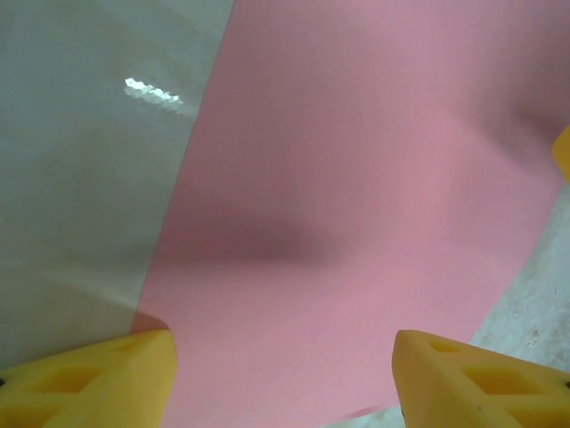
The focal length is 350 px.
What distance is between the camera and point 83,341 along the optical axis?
8.2 cm

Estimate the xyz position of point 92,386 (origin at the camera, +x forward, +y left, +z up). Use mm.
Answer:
(62, 33, -30)

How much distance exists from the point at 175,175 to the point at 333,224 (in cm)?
5.3

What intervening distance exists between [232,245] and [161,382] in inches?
1.51

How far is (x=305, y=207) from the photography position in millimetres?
103

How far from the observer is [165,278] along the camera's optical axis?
88 mm

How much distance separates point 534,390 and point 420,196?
7.9 centimetres

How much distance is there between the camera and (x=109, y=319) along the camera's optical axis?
0.084m

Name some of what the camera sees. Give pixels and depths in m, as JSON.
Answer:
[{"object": "pink sheet", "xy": [356, 178], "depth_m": 0.110}]

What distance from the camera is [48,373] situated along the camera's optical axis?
0.067m

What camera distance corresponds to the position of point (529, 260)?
0.211 m

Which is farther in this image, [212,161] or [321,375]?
[321,375]

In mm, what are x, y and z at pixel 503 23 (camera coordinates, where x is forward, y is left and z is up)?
(120, -78, 67)

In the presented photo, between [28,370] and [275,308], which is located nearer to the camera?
[28,370]

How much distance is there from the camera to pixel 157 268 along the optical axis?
0.281 ft

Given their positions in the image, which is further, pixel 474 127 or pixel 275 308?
pixel 474 127

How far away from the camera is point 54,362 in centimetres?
7.1

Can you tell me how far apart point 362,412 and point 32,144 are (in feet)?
0.562
